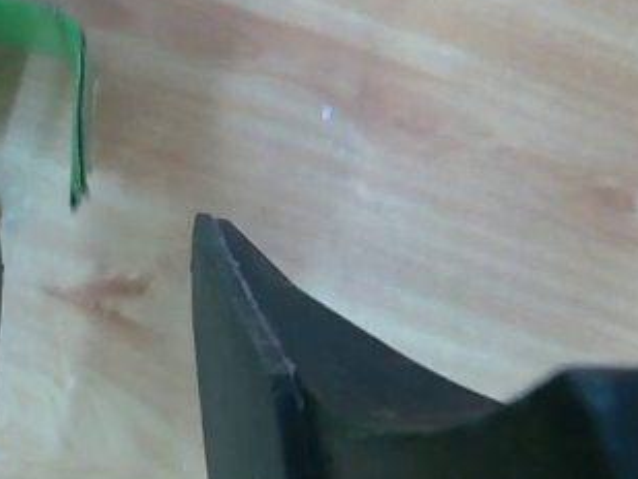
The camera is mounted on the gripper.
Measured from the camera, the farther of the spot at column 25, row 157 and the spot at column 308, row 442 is the spot at column 25, row 157.
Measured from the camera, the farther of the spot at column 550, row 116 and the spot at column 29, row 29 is the spot at column 550, row 116.
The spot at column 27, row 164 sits 18.7 cm from the camera.
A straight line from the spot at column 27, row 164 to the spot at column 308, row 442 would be 13.8 cm long.
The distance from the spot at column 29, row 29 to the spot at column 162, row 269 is 6.0 cm.
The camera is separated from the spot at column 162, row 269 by 19.5 cm.
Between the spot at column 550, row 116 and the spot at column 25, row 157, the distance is 11.3 cm.
